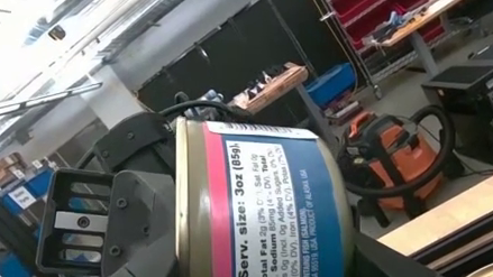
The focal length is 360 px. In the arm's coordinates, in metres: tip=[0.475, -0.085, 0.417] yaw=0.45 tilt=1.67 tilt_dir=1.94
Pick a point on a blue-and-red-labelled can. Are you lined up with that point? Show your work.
Blue-and-red-labelled can: at (264, 220)
Where the gripper would land, going straight down: (272, 238)
Error right in the picture ≈ 0.005 m, ignoring height (the point only appears left of the landing spot because of the viewpoint)
Error up in the picture ≈ -0.022 m, ignoring height (the point only appears above the landing spot because of the viewpoint)
Picture right, in the arm's axes = (cos(yaw), sin(yaw)) = (cos(0.45), sin(0.45)) = (0.900, 0.435)
Picture up, in the arm's axes = (-sin(yaw), cos(yaw)) = (-0.435, 0.900)
Move = error right · picture right + error up · picture up = 0.005 · (0.900, 0.435) + (-0.022) · (-0.435, 0.900) = (0.014, -0.018) m
New position = tip + move = (0.475, -0.085) + (0.014, -0.018) = (0.489, -0.103) m
Length of the move = √(0.014² + (-0.018)²) = 0.023 m
Lined up (within 0.02 m)? 0.023 ≥ 0.02, so no
